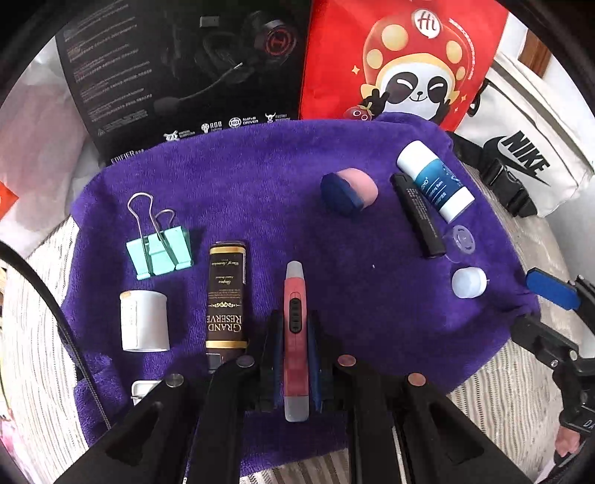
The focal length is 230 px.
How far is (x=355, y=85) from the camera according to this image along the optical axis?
15.6 centimetres

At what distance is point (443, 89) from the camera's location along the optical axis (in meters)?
0.160

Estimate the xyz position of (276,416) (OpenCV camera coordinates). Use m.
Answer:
(-0.009, 0.086, 0.102)

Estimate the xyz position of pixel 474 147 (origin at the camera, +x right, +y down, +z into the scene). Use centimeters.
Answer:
(25.4, -15.4, 21.5)

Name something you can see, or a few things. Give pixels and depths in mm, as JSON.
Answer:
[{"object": "red utility knife", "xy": [295, 327], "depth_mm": 109}, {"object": "purple towel", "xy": [260, 178], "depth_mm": 168}, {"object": "brown Grand Reserve tube", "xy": [225, 298], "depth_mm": 120}]

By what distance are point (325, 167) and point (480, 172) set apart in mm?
247

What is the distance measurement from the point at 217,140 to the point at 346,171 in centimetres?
10.0

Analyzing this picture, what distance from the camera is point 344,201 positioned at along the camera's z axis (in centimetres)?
15.2

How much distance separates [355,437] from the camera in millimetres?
46

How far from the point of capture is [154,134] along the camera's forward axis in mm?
160

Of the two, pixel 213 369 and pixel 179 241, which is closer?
pixel 213 369

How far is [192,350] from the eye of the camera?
0.374ft

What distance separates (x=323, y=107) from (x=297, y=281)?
0.164 m

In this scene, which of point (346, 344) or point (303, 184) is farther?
point (303, 184)

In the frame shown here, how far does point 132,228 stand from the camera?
141 millimetres

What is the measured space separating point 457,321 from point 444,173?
0.119 m

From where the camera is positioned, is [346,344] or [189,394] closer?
[189,394]

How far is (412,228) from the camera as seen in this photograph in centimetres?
16.2
